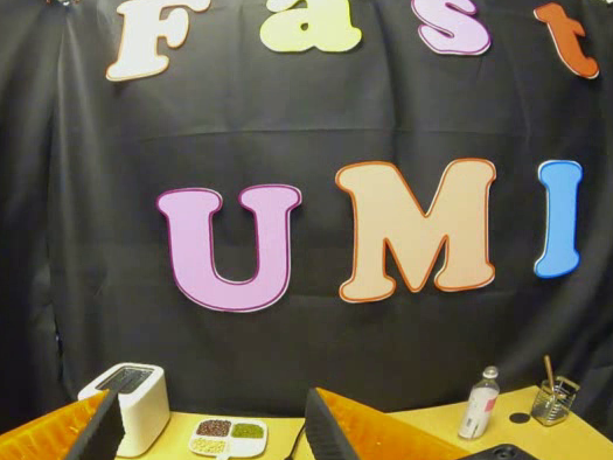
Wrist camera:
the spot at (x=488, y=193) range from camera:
73.6 centimetres
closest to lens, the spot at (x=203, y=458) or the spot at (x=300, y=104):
The spot at (x=203, y=458)
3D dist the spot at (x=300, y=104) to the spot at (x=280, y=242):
33.0 centimetres
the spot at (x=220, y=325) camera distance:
76.9 centimetres
